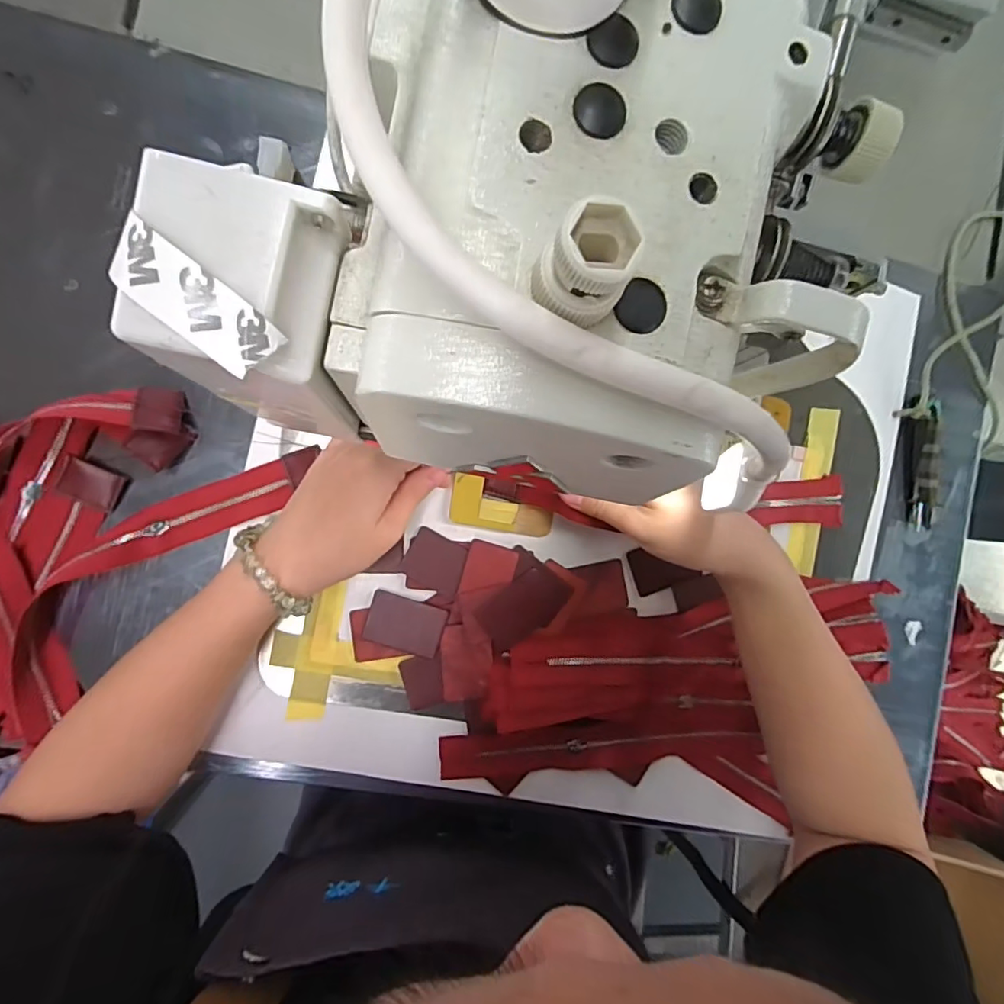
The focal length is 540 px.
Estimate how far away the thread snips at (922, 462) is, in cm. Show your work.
Edges: (919, 395), (921, 529)
Real size ≈ 10.6 cm
Size in the image = √((921 - 919)² + (529 - 395)²) = 134 px
Depth = focal length · real size / size in the image = 540 · 10.6 / 134 = 42.7 cm
